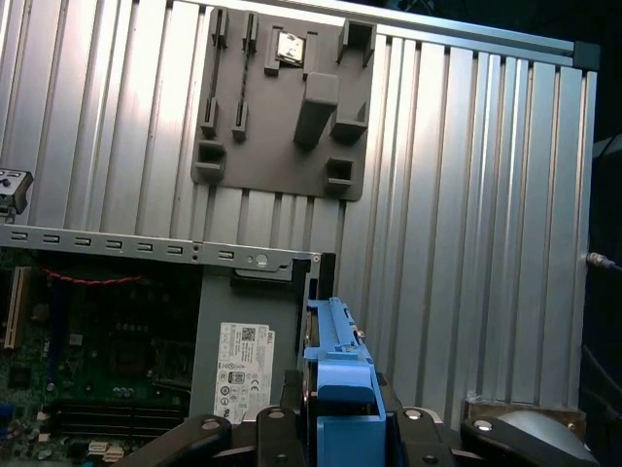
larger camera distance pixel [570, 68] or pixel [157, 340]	pixel [570, 68]
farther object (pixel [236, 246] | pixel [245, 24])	pixel [245, 24]
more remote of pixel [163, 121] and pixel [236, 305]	pixel [163, 121]
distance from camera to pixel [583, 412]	498 mm
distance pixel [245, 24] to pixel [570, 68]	439 mm
